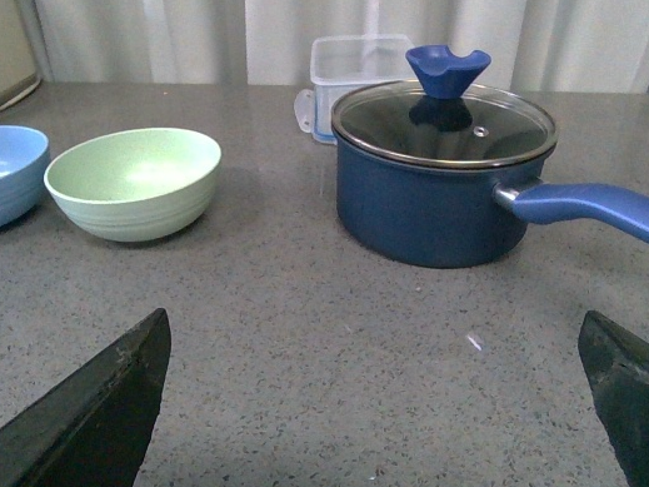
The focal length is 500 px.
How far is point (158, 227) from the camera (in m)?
0.369
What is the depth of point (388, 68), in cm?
70.4
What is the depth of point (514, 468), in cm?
22.8
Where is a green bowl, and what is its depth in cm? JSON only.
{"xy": [133, 185], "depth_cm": 44.4}
